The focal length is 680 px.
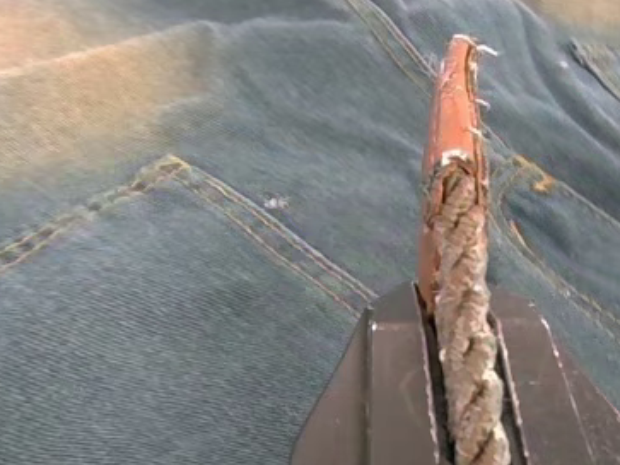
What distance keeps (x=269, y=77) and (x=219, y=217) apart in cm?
6.9

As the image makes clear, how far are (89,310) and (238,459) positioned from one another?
56 millimetres

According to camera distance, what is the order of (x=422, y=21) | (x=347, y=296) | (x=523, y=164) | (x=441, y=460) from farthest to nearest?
(x=422, y=21) > (x=523, y=164) > (x=347, y=296) > (x=441, y=460)

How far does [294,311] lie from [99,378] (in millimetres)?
49

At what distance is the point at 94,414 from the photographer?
0.153 metres

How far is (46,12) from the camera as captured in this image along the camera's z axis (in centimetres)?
27.2

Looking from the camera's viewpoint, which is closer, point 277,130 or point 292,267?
point 292,267

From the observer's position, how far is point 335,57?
25.6 centimetres

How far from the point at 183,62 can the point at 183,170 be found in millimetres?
56

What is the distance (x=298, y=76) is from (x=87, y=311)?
0.386ft

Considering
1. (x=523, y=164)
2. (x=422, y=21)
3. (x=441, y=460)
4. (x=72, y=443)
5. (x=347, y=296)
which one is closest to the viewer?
(x=441, y=460)

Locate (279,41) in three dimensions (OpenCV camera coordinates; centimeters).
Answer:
(-1.1, -7.1, 25.9)

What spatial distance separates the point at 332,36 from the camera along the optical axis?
0.859ft

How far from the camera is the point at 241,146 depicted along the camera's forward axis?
223mm

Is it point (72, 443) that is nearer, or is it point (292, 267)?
point (72, 443)

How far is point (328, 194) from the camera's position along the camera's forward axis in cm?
21.0

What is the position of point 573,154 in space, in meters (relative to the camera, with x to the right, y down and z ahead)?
(0.093, -0.028, 0.233)

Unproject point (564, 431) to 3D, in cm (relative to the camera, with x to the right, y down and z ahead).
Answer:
(2.4, 1.9, 6.0)

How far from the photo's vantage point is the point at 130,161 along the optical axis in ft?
0.708

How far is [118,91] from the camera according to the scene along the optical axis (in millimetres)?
239

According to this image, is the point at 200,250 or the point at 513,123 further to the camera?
the point at 513,123

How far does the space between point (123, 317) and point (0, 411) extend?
0.113 feet

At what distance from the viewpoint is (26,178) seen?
0.207m
